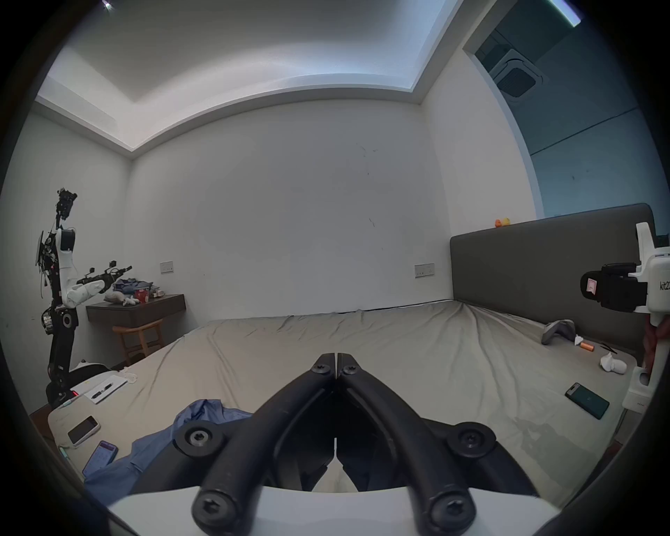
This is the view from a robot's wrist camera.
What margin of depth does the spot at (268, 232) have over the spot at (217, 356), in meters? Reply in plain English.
Taking the spot at (217, 356) as the reference, the spot at (268, 232) is farther away by 0.62 meters.
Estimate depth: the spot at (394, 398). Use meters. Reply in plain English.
The range from the camera to the spot at (394, 398) is 0.07 meters.
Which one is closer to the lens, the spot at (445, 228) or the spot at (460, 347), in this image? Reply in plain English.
Of the spot at (445, 228) and the spot at (460, 347), the shallower in depth is the spot at (460, 347).
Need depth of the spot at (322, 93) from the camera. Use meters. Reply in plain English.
Measured from the camera, the spot at (322, 93) is 1.29 meters away.
